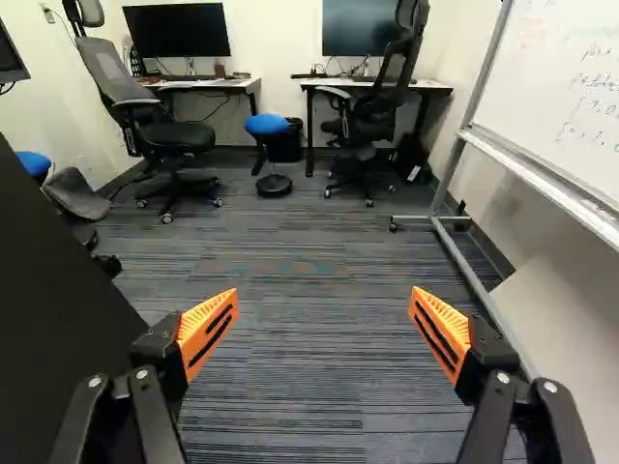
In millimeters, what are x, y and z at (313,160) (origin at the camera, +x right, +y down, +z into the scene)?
(-47, -935, 2634)

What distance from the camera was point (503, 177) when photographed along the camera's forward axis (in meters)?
1.303

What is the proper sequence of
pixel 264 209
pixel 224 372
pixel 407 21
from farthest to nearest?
pixel 264 209 → pixel 407 21 → pixel 224 372

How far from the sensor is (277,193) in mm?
2015

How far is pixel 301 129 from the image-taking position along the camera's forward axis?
2.471m

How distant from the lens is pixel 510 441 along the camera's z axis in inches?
28.92

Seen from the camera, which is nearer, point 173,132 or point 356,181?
point 173,132

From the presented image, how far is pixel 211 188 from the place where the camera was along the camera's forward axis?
2041mm

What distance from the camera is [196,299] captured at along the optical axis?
3.805 ft

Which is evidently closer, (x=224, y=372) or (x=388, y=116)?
(x=224, y=372)

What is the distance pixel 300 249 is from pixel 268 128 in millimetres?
881

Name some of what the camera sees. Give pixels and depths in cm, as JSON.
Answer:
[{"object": "blue stool", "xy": [266, 125], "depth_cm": 159.2}]

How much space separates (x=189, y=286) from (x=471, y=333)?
4.443 feet

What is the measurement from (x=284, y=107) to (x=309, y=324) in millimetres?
2242

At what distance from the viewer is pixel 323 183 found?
219.4cm

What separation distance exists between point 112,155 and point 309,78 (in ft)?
6.275

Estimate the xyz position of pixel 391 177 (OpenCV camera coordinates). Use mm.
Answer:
(742, -660, 2325)

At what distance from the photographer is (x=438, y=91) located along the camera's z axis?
1.839 metres
